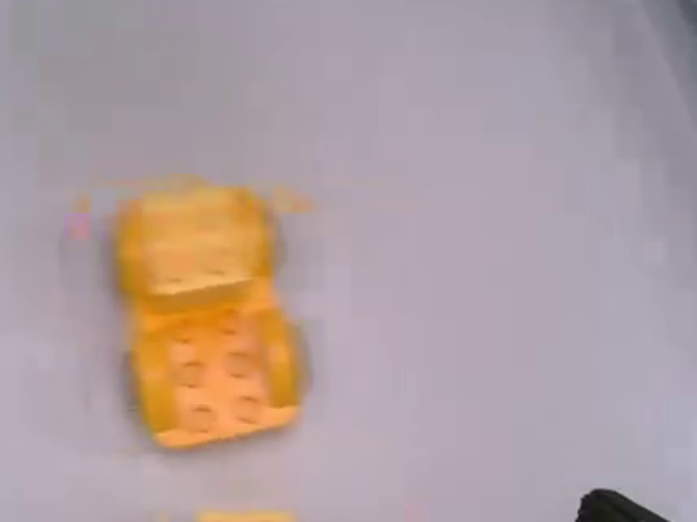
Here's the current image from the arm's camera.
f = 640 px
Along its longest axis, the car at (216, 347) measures 0.09 m.
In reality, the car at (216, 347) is 0.05 m wide.
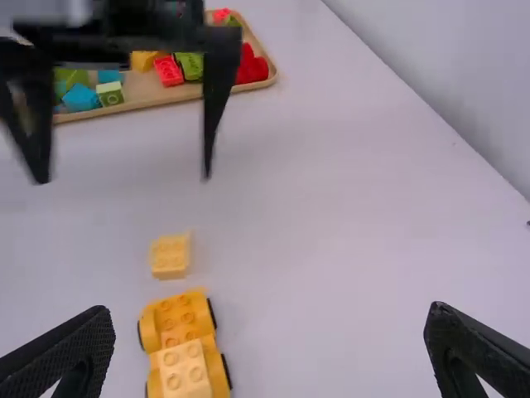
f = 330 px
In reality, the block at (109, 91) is 0.03 m wide.
